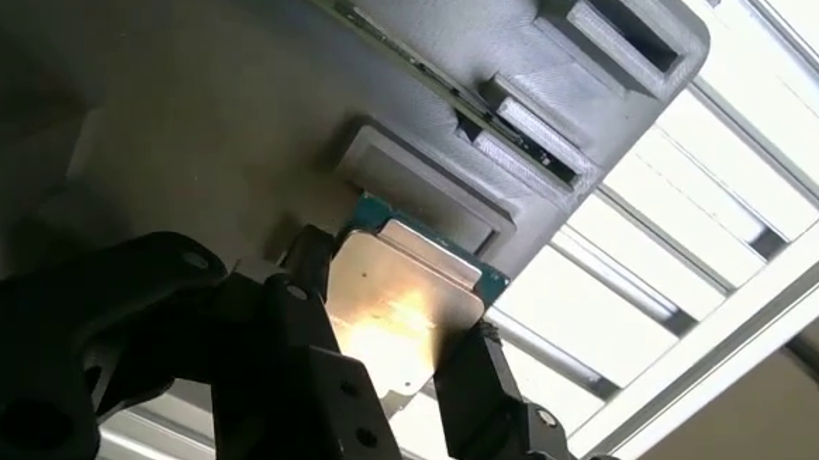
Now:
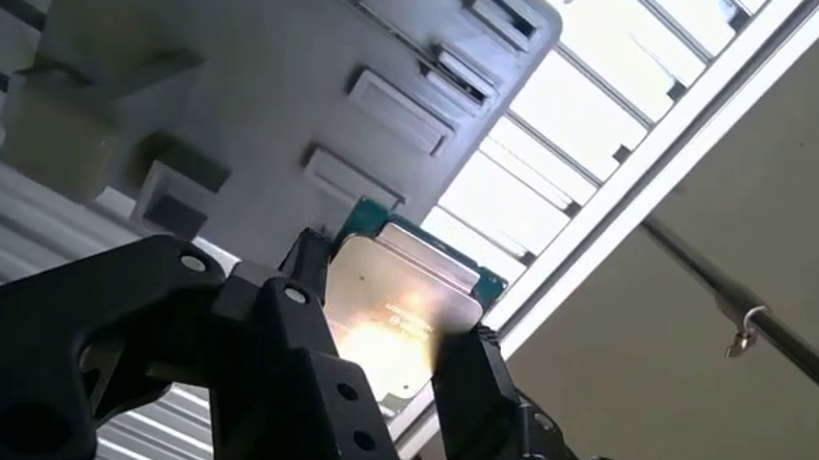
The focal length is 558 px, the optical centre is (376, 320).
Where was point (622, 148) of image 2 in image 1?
[769, 233]
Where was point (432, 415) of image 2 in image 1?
out of view
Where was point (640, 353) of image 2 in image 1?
hidden
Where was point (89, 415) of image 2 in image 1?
on the gripper
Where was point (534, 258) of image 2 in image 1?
[617, 390]
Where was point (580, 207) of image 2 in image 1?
[695, 322]
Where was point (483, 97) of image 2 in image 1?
[570, 174]
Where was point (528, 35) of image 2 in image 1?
[661, 69]
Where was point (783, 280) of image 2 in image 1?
out of view
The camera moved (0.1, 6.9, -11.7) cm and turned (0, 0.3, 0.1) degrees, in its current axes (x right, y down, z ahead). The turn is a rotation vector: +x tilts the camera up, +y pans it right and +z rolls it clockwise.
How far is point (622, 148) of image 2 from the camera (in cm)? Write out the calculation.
Same point in image 1: (769, 233)
Lens distortion: small
Without the rotation = (769, 233) rotated by (0, -0.3, -0.1) degrees = (764, 233)
Parallax in x = 764 - 622 = 142 px
Pixels from centre = 764 - 376 = 388 px
Depth = (focal length · move right - pixels from centre · move ahead) / parallax = (558 · 0.1 - 388 · (-11.7)) / 142 = (55.8 - (-4539.6)) / 142 = 4595.4 / 142 = 32.4 cm
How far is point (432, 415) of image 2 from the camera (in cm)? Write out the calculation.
Same point in image 1: out of view, so can't triangulate
Depth by eye ≈ 41.3 cm
